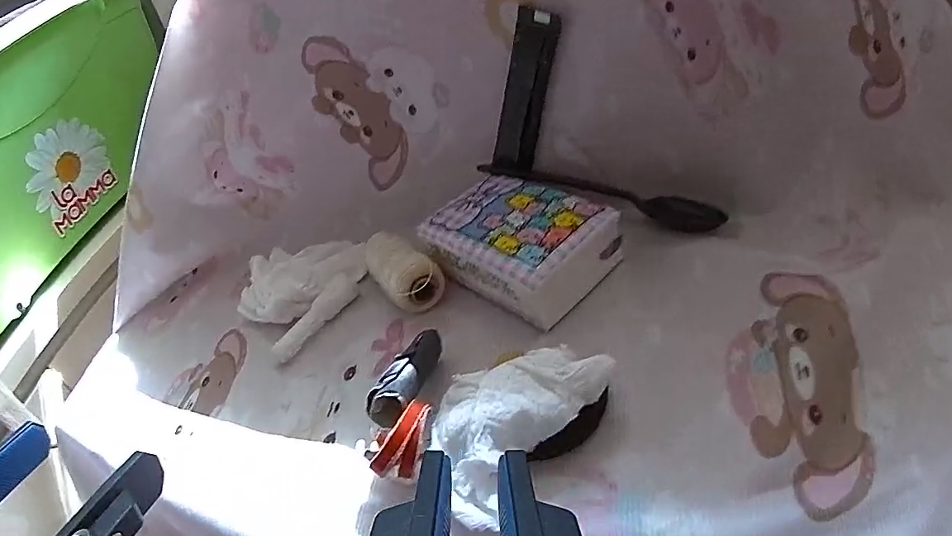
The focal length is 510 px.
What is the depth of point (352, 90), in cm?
23.3
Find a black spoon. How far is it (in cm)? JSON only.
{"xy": [639, 202], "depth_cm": 21.3}
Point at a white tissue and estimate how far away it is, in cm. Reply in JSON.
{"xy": [523, 393], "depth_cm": 15.0}
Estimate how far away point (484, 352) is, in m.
0.196
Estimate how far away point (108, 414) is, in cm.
24.6
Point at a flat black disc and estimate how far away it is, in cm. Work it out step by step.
Position in the image: (576, 426)
Endpoints: (539, 461), (608, 405)
Apparent span = sqrt((608 - 539)^2 + (461 - 405)^2) = 89 px
Actual span ≈ 2.8 cm
Distance from the camera = focal length * actual span / apparent span = 510 * 2.8 / 89 = 16.0 cm
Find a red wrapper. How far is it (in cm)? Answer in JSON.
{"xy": [402, 431], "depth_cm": 14.9}
